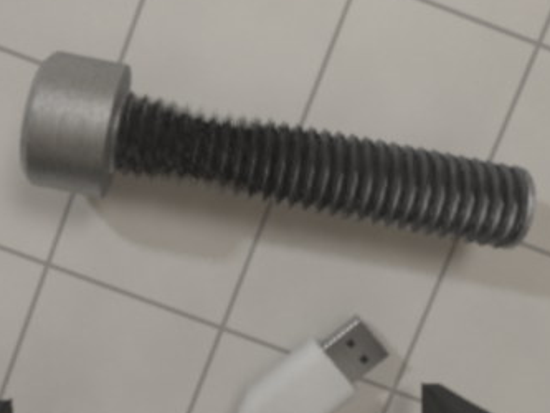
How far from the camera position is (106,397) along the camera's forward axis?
0.183m

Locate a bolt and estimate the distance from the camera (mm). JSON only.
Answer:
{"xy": [298, 166], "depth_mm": 151}

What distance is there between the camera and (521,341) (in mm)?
189

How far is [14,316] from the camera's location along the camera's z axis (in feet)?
0.581

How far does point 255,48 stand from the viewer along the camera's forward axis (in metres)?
0.169

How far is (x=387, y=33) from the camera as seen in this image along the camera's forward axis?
0.171 m

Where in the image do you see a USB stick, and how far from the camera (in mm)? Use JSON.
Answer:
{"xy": [309, 385], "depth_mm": 176}
